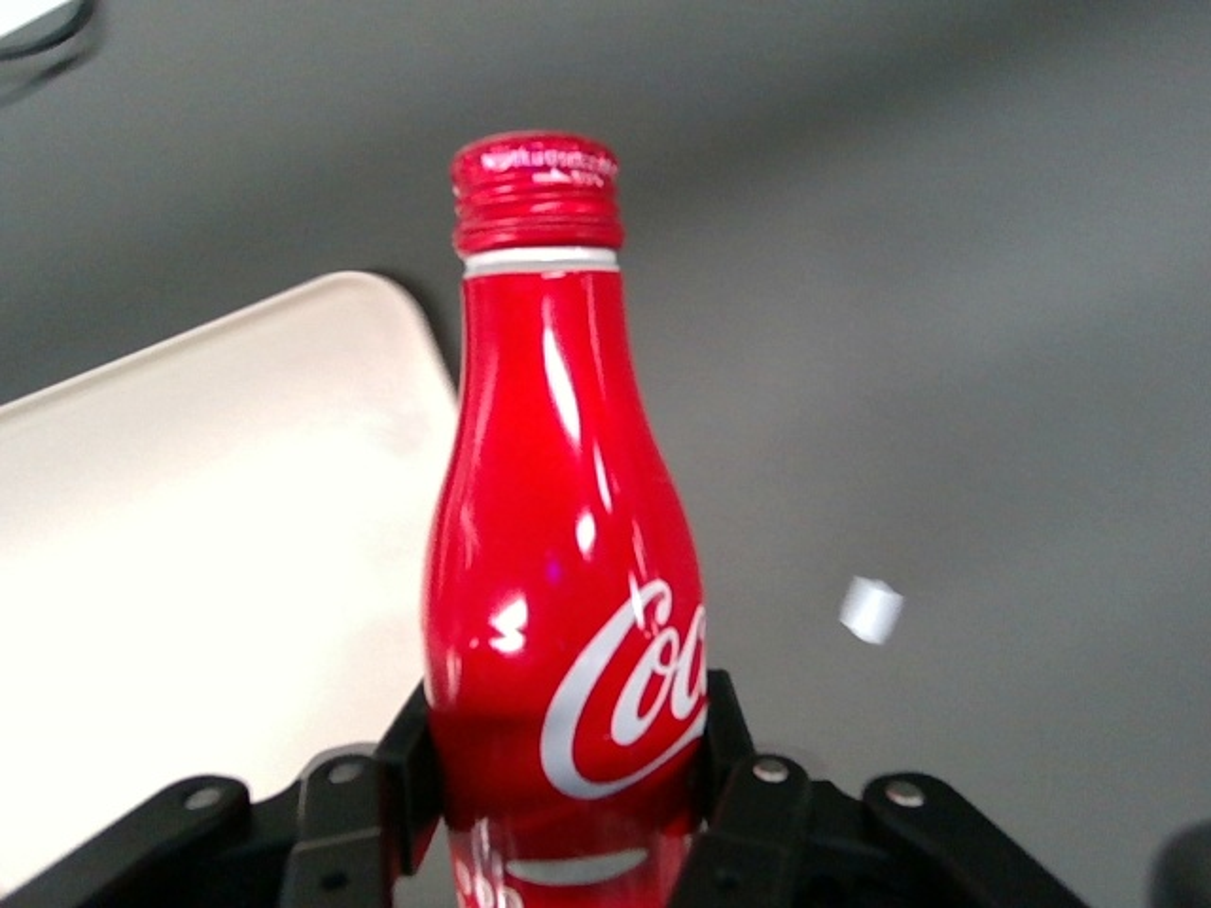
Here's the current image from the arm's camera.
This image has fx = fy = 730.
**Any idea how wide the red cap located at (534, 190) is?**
1.7 centimeters

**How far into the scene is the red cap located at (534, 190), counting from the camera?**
10.9 centimeters

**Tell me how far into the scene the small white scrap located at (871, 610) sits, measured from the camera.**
39.0 centimeters

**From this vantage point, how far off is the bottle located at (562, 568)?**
11.0 centimeters

